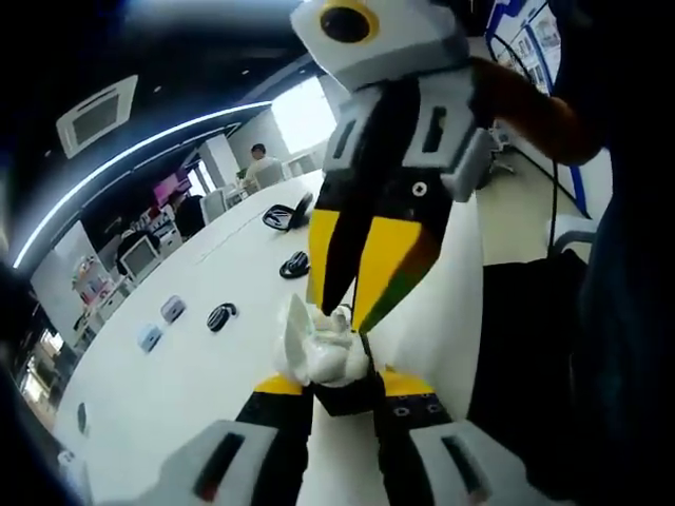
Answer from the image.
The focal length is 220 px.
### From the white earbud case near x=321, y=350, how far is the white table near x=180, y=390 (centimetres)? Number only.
19.7

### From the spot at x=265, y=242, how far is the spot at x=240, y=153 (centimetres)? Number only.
674.9

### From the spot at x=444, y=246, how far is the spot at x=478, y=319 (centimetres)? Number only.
9.4

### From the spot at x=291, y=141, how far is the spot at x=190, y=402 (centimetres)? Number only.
580.1

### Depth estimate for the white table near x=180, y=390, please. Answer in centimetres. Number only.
15.3

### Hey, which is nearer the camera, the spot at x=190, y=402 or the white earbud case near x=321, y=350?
white earbud case near x=321, y=350

